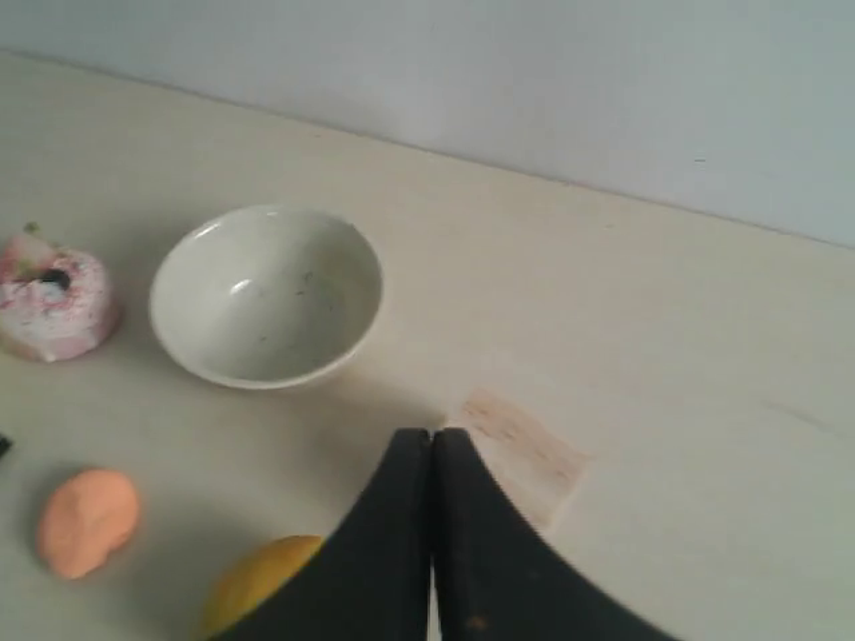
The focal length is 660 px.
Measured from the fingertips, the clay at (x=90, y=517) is 27 cm away.
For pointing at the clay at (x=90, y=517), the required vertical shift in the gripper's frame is down.
